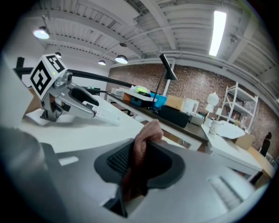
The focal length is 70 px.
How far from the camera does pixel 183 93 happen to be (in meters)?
2.082

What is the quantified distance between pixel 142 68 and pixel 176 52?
1879mm

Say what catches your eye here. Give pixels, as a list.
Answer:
- cloth [142, 153]

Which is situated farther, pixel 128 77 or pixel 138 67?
pixel 128 77

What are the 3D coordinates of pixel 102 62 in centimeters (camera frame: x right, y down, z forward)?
(-262.0, -322.4, 358.9)

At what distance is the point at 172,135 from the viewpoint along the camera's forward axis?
1.591m

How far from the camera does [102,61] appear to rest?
3.580 m

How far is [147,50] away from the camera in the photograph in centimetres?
255.6

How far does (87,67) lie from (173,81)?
606.8 centimetres

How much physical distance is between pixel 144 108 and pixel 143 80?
9.770 ft

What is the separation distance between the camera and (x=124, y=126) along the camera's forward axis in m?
0.216

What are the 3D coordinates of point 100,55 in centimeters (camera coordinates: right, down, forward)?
(-312.8, -422.9, 382.8)

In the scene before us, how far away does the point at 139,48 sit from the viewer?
8.389 feet

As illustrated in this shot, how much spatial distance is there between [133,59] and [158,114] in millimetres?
4430

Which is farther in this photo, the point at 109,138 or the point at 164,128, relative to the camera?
the point at 164,128

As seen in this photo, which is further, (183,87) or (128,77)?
(128,77)

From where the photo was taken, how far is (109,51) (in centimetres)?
270.5

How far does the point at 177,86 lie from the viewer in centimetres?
220.3
